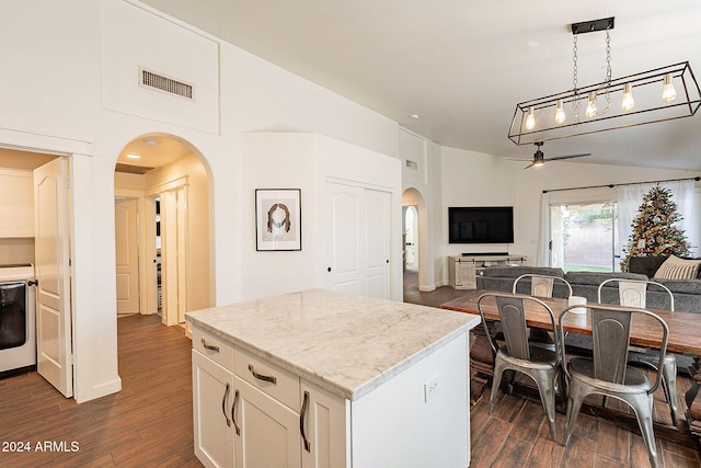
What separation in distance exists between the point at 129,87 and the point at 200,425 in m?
2.80

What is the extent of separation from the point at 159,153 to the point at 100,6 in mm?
1932

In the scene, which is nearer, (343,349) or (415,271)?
(343,349)

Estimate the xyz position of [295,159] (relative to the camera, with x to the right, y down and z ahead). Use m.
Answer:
(-0.61, -0.82, 3.63)

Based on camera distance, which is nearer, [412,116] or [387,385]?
[387,385]

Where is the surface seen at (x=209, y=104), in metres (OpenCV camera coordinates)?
(-1.47, -1.35, 3.43)

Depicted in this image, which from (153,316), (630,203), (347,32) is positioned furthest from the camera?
(630,203)

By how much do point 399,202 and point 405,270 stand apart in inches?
239

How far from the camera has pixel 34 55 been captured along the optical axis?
241cm

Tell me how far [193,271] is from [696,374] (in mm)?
4680

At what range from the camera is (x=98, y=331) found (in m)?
2.72

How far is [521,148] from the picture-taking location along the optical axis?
6.93 meters

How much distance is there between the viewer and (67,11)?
2.54 meters

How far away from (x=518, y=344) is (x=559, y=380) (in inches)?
19.2

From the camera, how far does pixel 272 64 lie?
3.94 metres

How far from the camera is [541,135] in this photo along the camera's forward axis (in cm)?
559

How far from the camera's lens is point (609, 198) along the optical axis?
699 centimetres

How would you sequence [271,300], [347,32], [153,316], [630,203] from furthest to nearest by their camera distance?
[630,203]
[153,316]
[347,32]
[271,300]

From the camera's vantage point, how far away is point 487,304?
2801mm

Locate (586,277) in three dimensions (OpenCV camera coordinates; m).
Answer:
(2.45, 0.46, 3.41)

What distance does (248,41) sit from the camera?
3.45 metres

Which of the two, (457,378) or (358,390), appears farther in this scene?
(457,378)

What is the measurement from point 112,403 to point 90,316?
2.36ft
